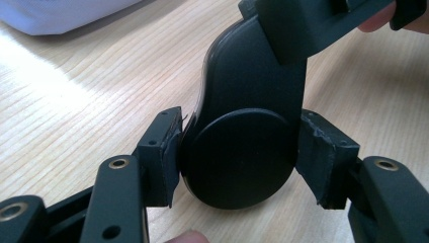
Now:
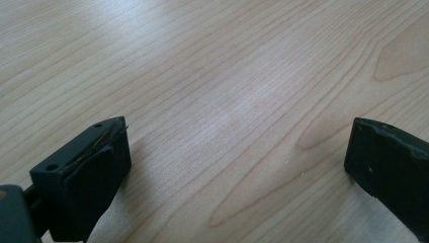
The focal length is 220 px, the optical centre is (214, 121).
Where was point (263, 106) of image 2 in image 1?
hidden
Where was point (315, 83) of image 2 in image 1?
hidden
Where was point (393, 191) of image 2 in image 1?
on the gripper
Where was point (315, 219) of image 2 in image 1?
out of view
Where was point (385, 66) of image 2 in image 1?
hidden
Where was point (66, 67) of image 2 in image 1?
out of view
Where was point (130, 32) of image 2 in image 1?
out of view
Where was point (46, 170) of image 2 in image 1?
on the gripper
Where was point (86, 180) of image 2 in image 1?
on the gripper
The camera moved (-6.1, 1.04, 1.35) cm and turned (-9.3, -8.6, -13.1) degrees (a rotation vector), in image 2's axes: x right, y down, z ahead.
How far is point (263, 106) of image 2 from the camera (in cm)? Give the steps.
In image 1: hidden, so can't triangulate
Estimated depth ≈ 10.7 cm
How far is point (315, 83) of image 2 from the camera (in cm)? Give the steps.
In image 1: hidden, so can't triangulate
Estimated depth ≈ 11.3 cm
